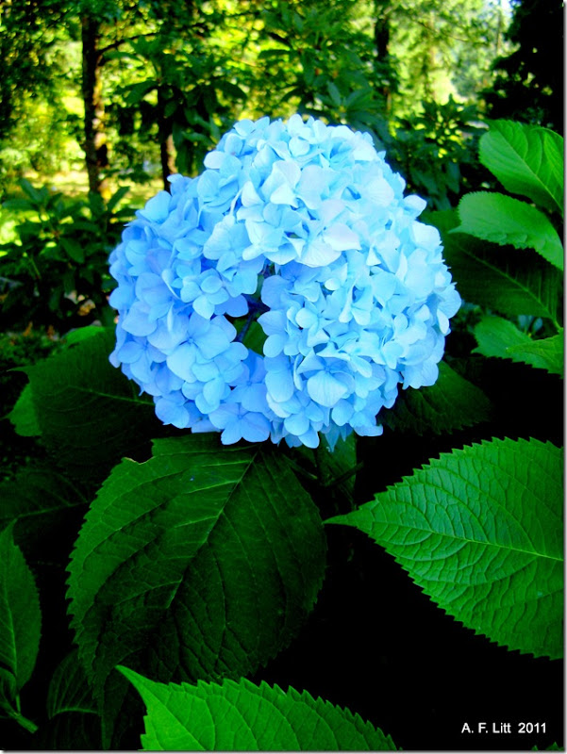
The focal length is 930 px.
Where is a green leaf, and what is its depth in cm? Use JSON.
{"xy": [195, 563], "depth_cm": 43.7}
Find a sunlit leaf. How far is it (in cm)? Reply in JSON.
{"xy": [483, 539], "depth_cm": 41.1}
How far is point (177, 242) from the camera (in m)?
0.425
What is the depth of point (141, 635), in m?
0.428
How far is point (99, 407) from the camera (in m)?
0.537
